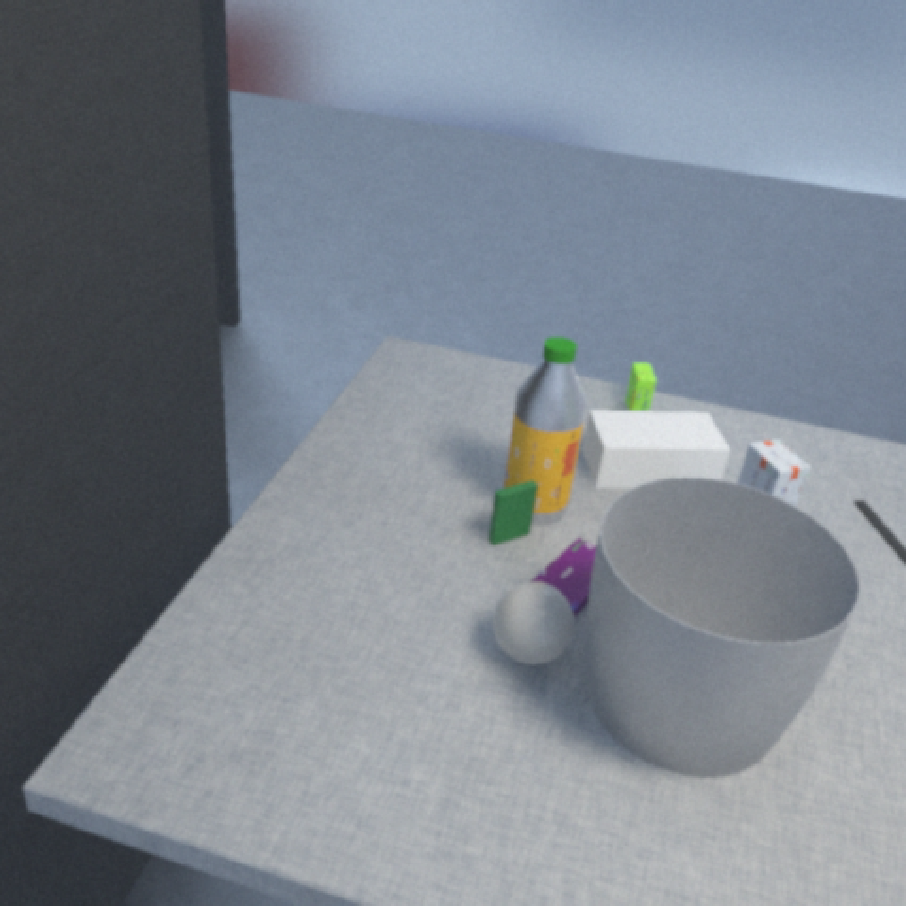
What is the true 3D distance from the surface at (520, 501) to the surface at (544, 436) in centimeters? around 6.5 cm
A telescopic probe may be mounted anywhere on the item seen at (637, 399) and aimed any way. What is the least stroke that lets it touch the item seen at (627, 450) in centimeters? around 6.8 cm
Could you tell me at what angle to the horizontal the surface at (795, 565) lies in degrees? around 87 deg
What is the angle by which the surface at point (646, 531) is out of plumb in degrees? around 3 deg
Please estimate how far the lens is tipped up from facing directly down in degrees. around 56 deg
